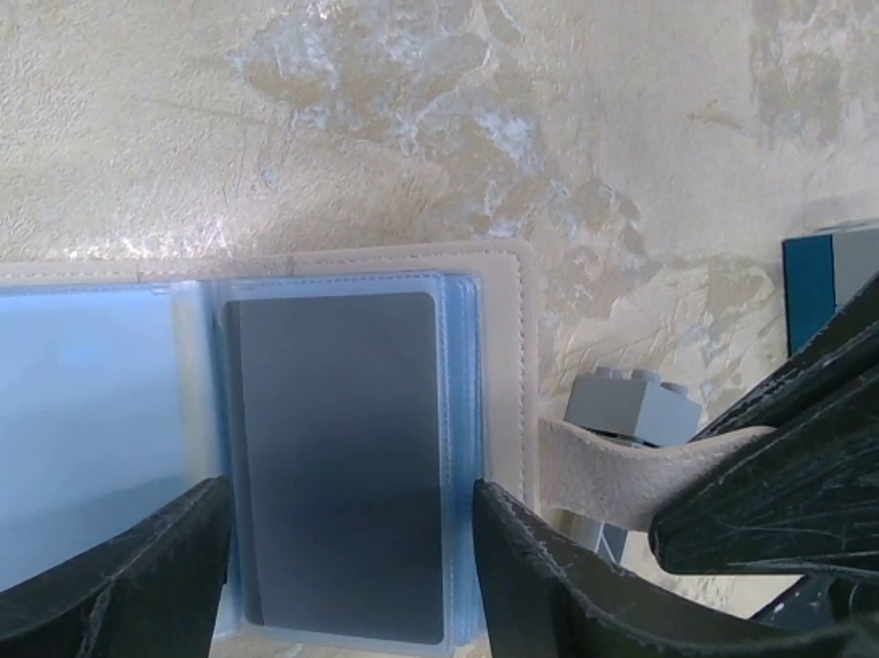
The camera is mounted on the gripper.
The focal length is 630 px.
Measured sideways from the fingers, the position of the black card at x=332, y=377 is 0.4 cm left.
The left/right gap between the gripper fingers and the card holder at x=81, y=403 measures 6.3 cm left.
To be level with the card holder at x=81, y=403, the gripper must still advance 1.5 cm.
